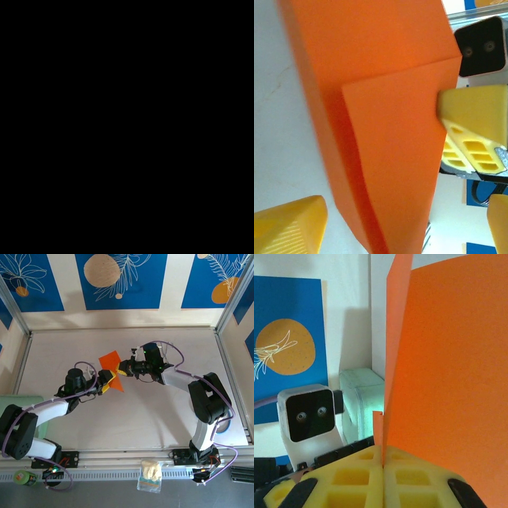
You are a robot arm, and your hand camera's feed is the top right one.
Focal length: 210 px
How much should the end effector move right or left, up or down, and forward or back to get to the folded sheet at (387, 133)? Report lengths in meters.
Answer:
Left 0.008 metres, then up 0.035 metres, then forward 0.002 metres.
